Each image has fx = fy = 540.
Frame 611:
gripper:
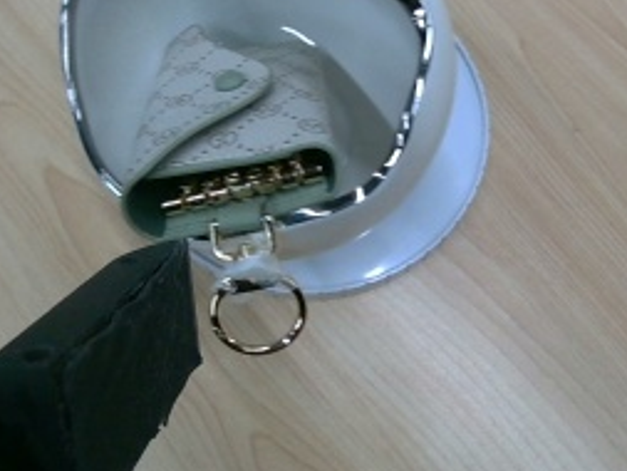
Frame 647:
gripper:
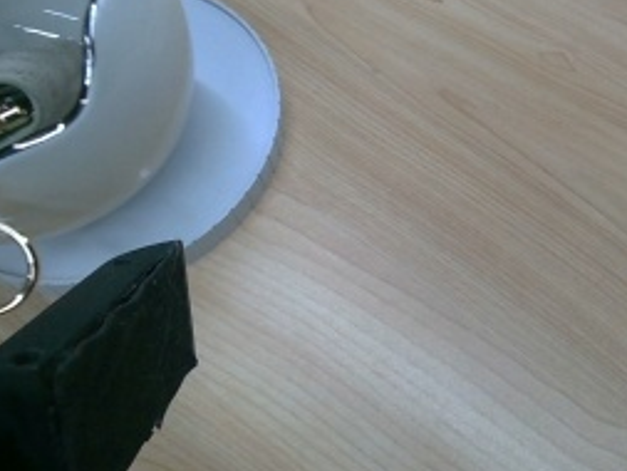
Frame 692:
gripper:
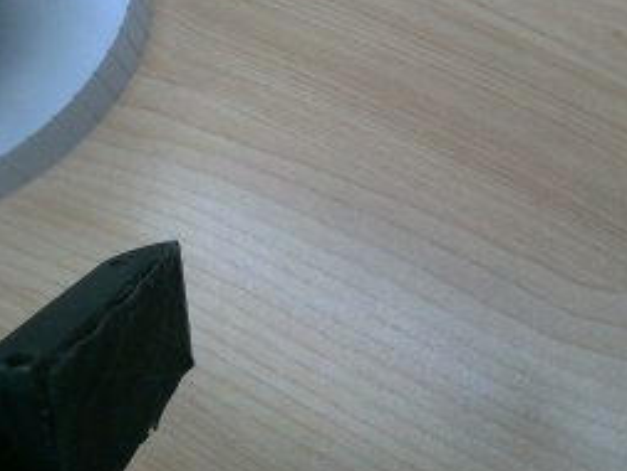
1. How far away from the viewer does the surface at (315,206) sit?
0.175 metres.
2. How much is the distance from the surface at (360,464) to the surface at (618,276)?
0.094 metres.
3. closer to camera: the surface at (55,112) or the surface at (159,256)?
The surface at (159,256).
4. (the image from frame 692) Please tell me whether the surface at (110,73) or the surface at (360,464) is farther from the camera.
The surface at (110,73).
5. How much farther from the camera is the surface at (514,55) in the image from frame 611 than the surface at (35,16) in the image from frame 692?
0.070 metres.
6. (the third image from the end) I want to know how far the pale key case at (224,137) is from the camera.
0.165 metres.
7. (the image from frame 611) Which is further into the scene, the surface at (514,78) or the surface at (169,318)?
The surface at (514,78).
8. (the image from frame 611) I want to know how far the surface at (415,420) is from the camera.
0.228 metres.
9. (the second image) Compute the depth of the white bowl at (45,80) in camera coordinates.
0.169 metres.
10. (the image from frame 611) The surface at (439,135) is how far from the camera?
0.171 metres.
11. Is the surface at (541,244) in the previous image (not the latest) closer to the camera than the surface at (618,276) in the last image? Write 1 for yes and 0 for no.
0
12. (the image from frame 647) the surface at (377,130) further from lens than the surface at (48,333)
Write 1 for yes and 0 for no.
1
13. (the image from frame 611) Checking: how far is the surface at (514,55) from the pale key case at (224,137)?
0.183 metres.
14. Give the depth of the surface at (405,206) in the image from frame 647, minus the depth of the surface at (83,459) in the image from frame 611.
0.179 metres.
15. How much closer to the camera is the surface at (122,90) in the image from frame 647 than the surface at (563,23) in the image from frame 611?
0.106 metres.
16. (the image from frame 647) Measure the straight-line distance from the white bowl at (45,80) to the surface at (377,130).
0.145 metres.
